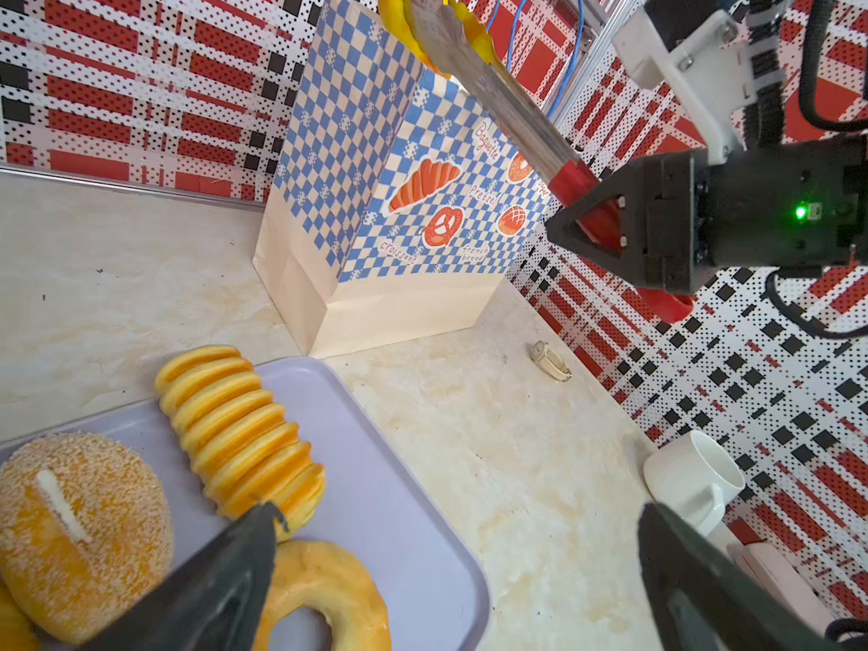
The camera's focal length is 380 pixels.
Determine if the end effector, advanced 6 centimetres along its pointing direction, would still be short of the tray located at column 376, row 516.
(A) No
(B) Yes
(B)
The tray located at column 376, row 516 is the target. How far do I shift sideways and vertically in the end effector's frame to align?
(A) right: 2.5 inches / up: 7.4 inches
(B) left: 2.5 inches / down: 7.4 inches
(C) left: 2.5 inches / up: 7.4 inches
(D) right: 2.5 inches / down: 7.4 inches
(B)
